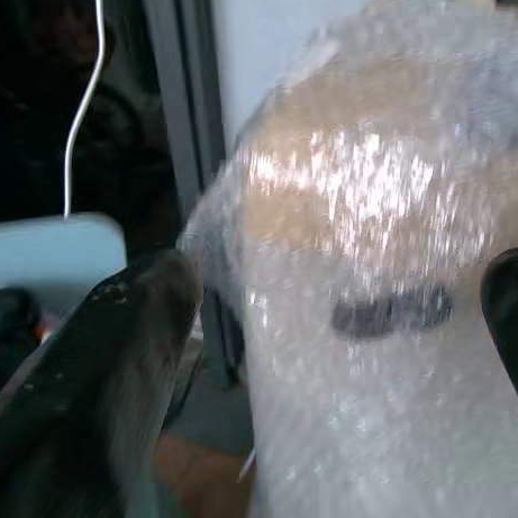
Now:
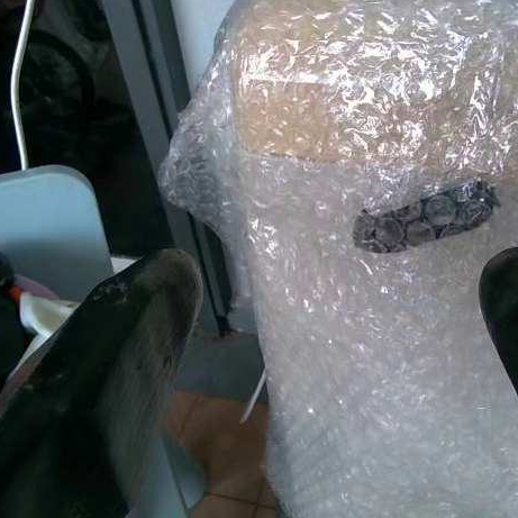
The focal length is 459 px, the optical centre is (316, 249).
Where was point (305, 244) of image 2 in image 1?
[292, 322]
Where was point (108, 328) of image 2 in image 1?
on the gripper
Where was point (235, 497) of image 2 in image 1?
out of view
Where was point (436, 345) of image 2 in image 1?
[402, 426]
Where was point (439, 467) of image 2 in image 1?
out of view
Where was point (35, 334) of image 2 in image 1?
hidden
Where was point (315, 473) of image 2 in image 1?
out of view
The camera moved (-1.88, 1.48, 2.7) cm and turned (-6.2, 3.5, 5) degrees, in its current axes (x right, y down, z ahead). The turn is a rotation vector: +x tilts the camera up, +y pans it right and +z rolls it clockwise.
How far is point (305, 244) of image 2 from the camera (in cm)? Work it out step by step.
Match in image 1: (292, 322)
Lens distortion: small
Corrected for the turn = (292, 322) rotated by (6.2, -3.5, -5) degrees = (268, 275)
Parallax in x = 268 − 305 = -37 px
Pixels from centre = 268 − 316 = -48 px
Depth = (focal length × move right − pixels from centre × move ahead) / parallax = (459 × (-1.88) − (-48) × 2.7) / (-37) = (-862.92 − (-129.6)) / (-37) = -733.32 / (-37) = 19.8 cm
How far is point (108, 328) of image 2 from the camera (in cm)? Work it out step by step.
Match in image 1: it moves with the camera, so can't triangulate
Depth by eye ≈ 6.5 cm
